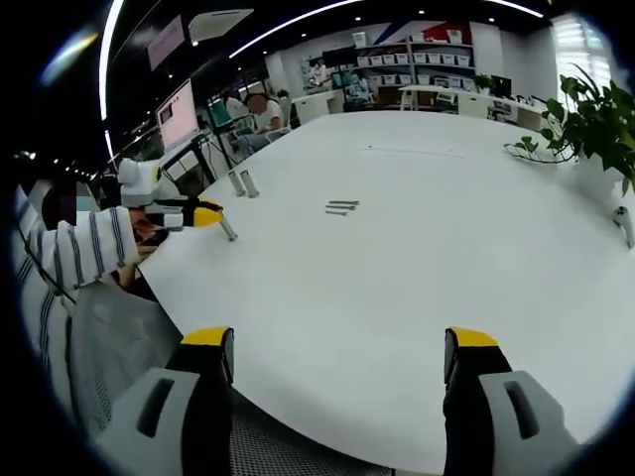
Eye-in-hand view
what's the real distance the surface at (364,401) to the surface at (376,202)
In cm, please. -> 28.2 cm
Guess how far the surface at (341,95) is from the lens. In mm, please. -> 3246 mm
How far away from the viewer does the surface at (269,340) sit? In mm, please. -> 199 mm
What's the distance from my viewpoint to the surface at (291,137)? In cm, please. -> 80.3 cm
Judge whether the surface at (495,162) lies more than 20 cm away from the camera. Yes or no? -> yes
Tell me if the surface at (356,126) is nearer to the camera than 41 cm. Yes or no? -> no
